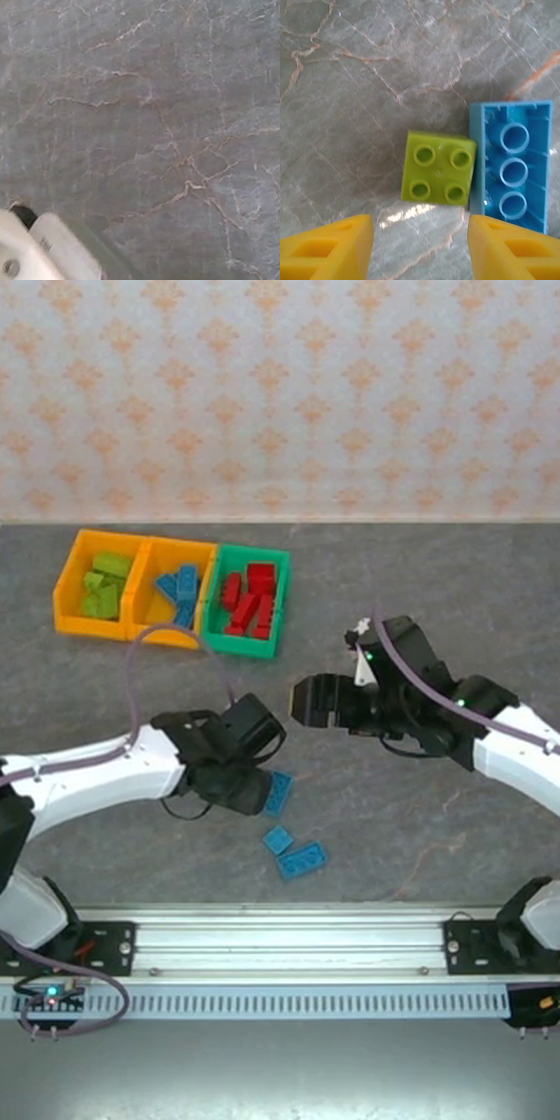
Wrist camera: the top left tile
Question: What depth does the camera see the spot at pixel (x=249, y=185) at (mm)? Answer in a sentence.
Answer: From where the picture was taken, the spot at pixel (x=249, y=185) is about 279 mm away.

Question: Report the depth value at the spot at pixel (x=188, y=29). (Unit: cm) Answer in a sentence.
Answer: Measured from the camera, the spot at pixel (x=188, y=29) is 32.5 cm away.

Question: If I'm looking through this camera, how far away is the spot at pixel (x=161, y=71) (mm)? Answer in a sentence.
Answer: Looking through the camera, the spot at pixel (x=161, y=71) is about 334 mm away.

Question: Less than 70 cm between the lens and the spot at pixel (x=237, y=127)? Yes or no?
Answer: Yes.

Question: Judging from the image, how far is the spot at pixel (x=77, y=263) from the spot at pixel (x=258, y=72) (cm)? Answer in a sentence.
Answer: In the real scene, the spot at pixel (x=77, y=263) and the spot at pixel (x=258, y=72) are separated by 17.3 cm, point to point.

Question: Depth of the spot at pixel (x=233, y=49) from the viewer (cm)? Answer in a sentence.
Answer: The distance between the lens and the spot at pixel (x=233, y=49) is 30.1 cm.

